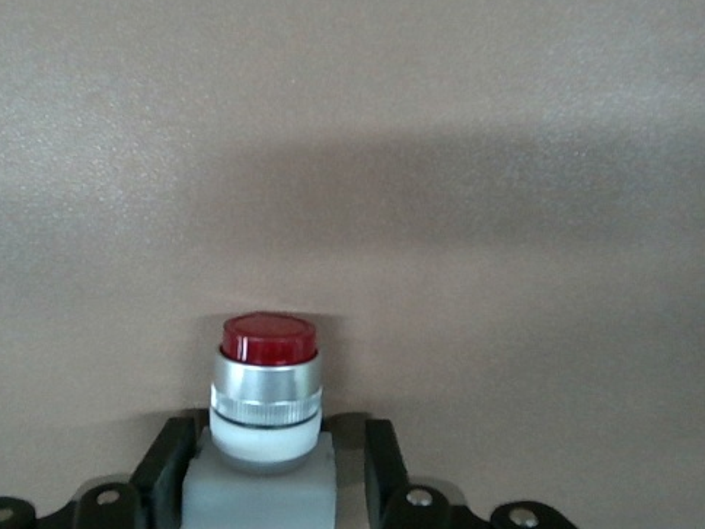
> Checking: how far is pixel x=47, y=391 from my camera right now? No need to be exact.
0.15 m
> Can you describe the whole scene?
A white, box-like object topped with a silver metal ring and a red cap sits at the bottom of the view, between two black gripper fingers. Behind it is a plain greyish-beige surface with soft shadows and patches of shine. Nothing else stands out in the view.
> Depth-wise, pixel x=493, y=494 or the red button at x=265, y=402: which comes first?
the red button at x=265, y=402
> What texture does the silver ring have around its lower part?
It has fine vertical ridges running around it.
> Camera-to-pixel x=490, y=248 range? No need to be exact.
0.16 m
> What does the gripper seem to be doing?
It seems to be holding, or lining up to grasp, a white object with a red button-like top.
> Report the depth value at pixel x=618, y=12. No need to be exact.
0.15 m
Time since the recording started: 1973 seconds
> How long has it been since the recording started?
It has been 1973 seconds since the recording started.
